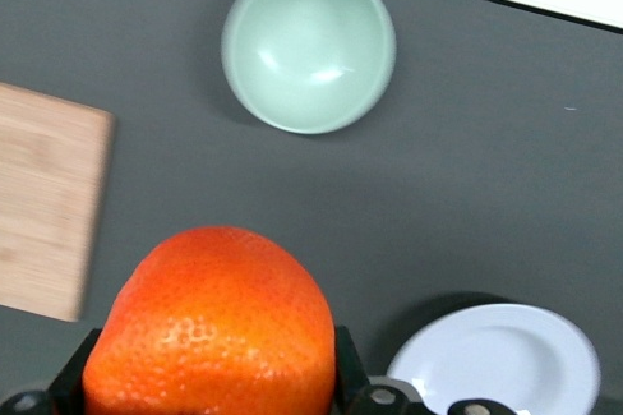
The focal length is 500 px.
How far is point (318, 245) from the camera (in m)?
0.520
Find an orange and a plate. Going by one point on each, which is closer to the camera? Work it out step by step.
Orange: pixel (210, 374), depth ≈ 11.2 cm
Plate: pixel (516, 355), depth ≈ 53.8 cm
Compare the depths: 11.2 < 53.8
Answer: orange
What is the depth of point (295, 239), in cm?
51.8
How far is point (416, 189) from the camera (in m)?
0.497
